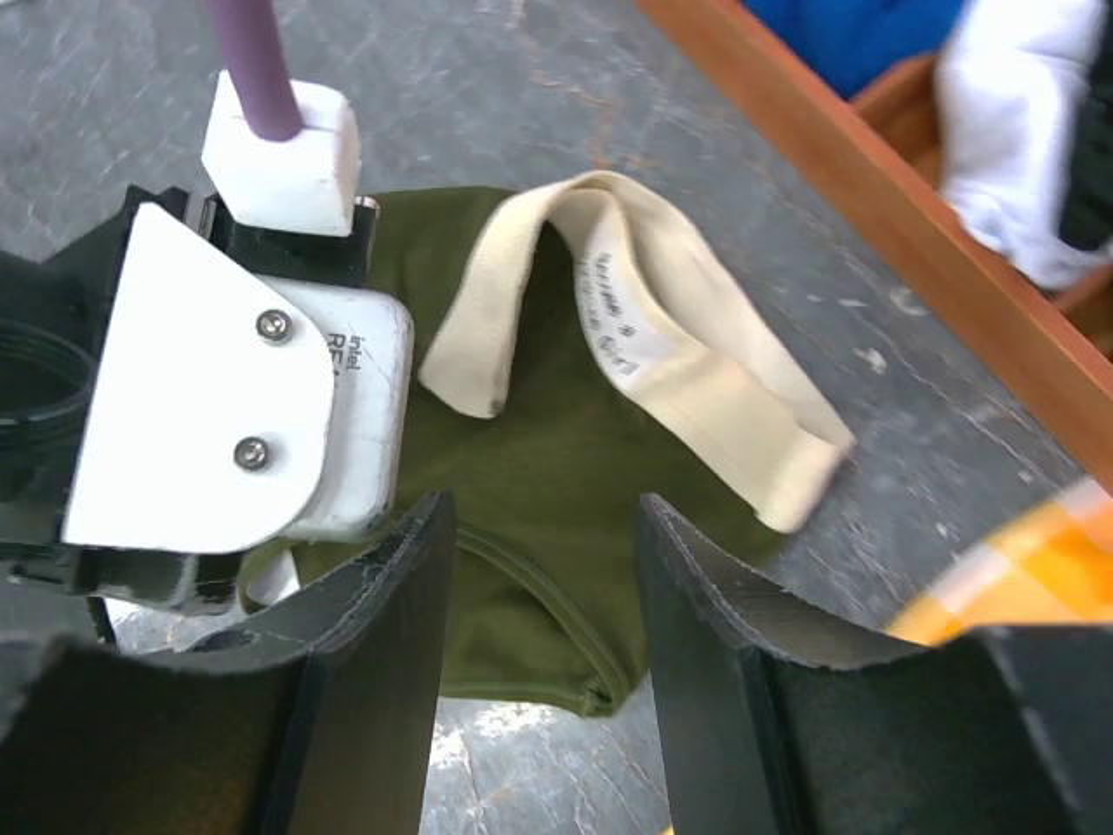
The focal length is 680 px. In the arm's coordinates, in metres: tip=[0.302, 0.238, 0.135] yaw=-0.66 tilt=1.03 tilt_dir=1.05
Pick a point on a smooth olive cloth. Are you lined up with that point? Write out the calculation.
Smooth olive cloth: pixel (546, 479)
Spot straight below the gripper: (612, 516)
Error right in the image ~ -0.027 m
Error up in the image ~ 0.015 m
Image right, in the arm's axes = (cos(yaw), sin(yaw)) = (cos(-0.66), sin(-0.66)) = (0.790, -0.613)
Image up, in the arm's axes = (-sin(yaw), cos(yaw)) = (0.613, 0.790)
Move = error right * image right + error up * image up = -0.027 * (0.790, -0.613) + 0.015 * (0.613, 0.790) = (-0.012, 0.028) m
Goal = tip + move = (0.302, 0.238) + (-0.012, 0.028) = (0.290, 0.266) m
Distance to move = sqrt((-0.012)**2 + 0.028**2) = 0.030 m
Lined up (within 0.02 m)? 0.030 >= 0.02, so no
